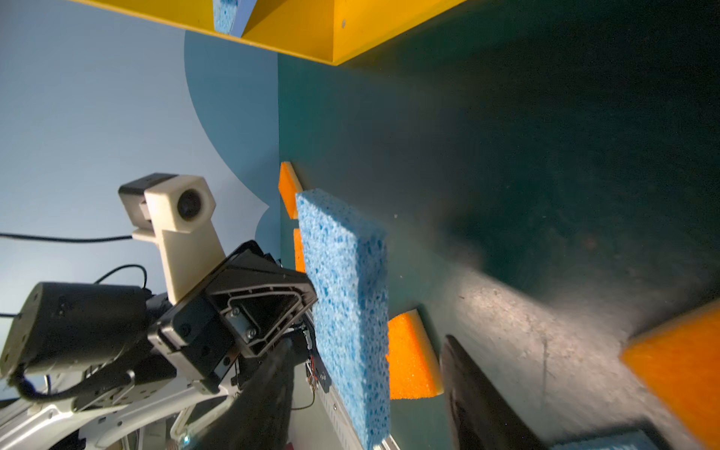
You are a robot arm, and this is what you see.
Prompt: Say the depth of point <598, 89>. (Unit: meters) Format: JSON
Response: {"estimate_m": 0.134}

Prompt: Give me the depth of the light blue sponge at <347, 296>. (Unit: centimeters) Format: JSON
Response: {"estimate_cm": 11.6}

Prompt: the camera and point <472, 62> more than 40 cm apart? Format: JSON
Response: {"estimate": false}

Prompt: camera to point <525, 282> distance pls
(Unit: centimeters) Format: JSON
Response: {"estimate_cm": 16.7}

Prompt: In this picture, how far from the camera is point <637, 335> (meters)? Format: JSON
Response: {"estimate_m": 0.125}

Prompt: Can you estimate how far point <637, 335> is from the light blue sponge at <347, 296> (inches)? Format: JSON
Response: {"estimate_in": 5.7}

